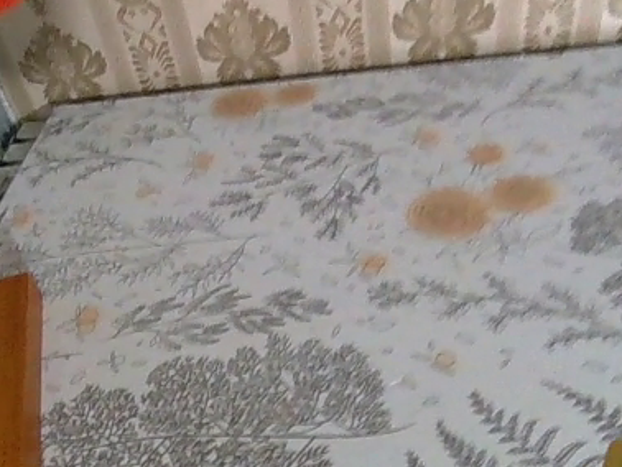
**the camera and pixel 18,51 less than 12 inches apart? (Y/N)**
N

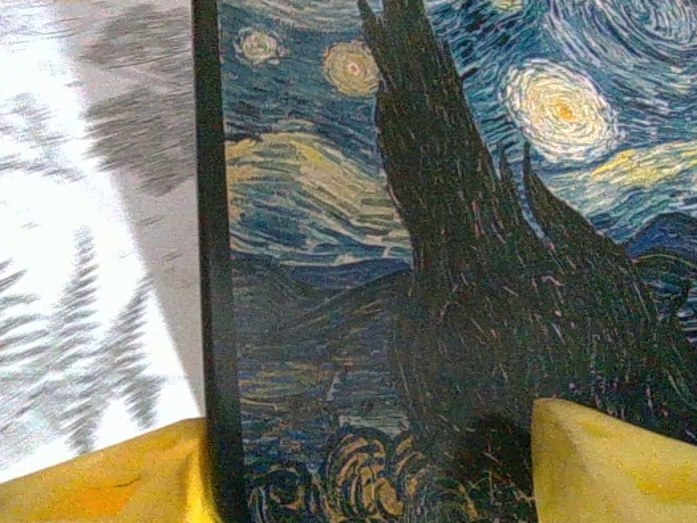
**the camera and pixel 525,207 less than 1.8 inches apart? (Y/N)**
N

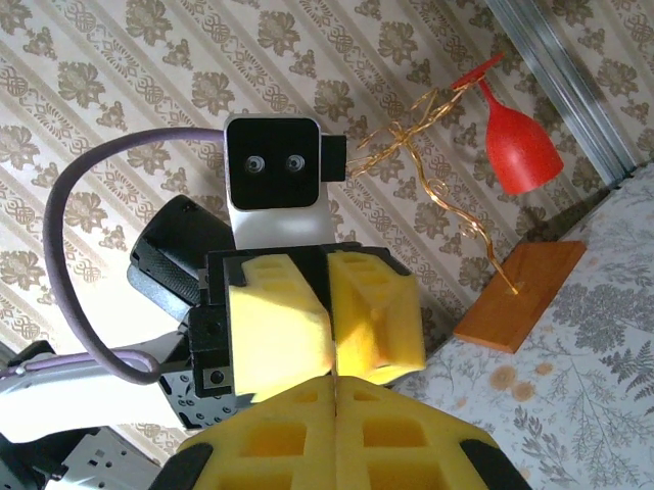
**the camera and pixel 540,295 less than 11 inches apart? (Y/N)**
N

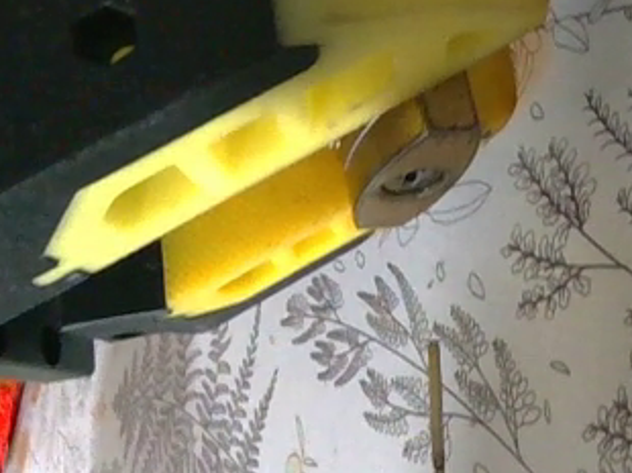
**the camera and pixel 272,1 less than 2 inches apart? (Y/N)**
N

